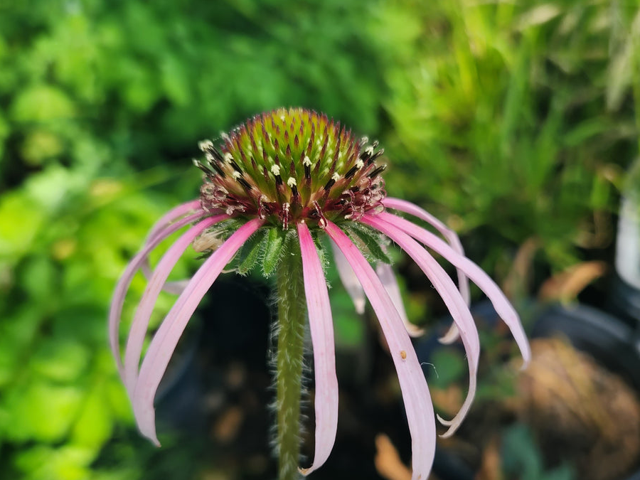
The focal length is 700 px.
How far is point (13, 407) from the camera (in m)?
0.174
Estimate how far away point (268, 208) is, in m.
0.109
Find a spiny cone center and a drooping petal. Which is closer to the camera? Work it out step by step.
Spiny cone center: at (292, 171), depth: about 11.7 cm
Drooping petal: at (400, 358), depth: about 9.3 cm
Compare the depths: 9.3 < 11.7
Closer: drooping petal
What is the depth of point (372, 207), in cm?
11.3
